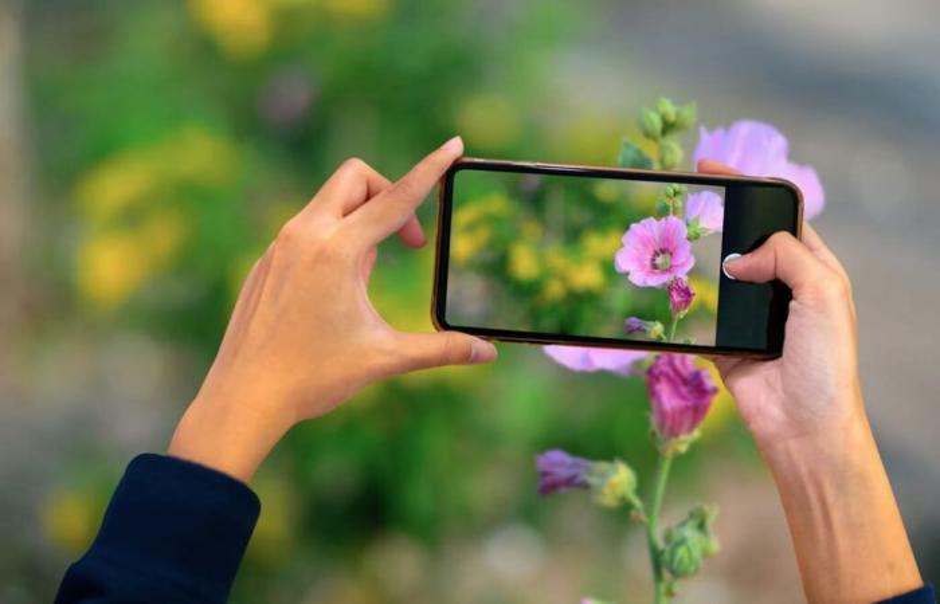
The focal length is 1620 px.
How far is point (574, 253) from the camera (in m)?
0.734
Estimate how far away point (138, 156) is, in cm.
109.3
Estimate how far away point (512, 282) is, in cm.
73.1
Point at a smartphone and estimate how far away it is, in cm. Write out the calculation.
Location: (608, 258)
Edges: (437, 244), (788, 290)
Span in pixels = √((788 - 437)² + (290 - 244)²) = 354 px
Physical span ≈ 15.8 cm
Distance from the camera = focal length × physical span / span in pixels = 1620 × 15.8 / 354 = 72.3 cm
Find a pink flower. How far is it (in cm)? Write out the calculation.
Location: (760, 157)
Edges: (701, 128), (825, 196)
Span in pixels = √((825 - 701)² + (196 - 128)²) = 141 px
Physical span ≈ 6.4 cm
Distance from the camera = focal length × physical span / span in pixels = 1620 × 6.4 / 141 = 73.5 cm
